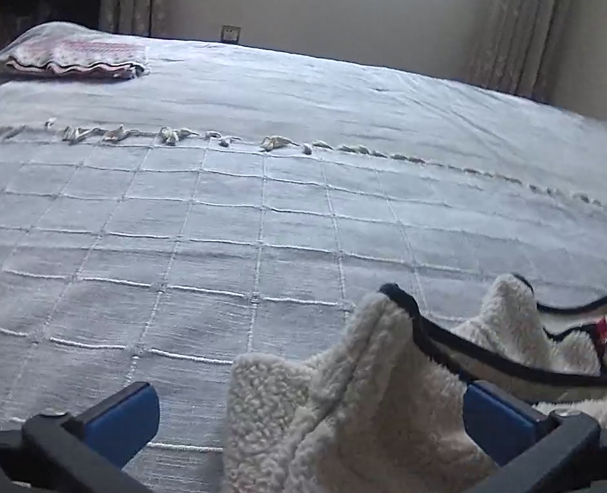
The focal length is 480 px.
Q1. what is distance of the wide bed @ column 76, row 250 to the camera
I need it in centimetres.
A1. 37.1 centimetres

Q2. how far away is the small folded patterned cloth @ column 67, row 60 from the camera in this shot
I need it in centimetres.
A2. 79.8 centimetres

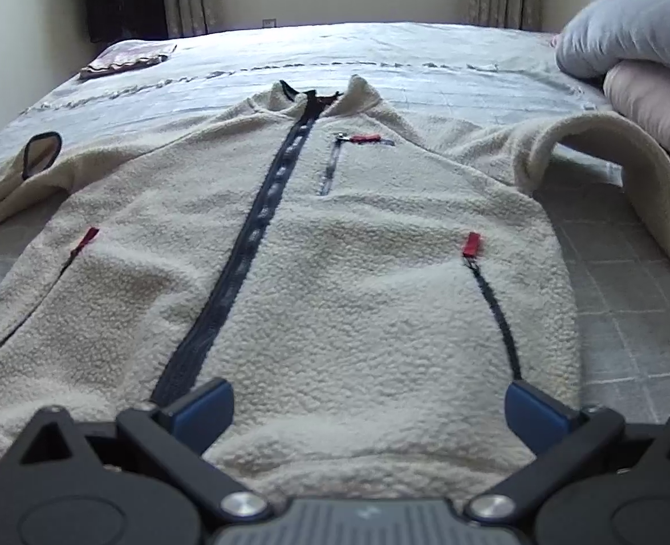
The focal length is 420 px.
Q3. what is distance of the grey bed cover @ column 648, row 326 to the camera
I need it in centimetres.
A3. 28.3 centimetres

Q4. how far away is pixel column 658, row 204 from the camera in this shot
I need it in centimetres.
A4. 34.1 centimetres

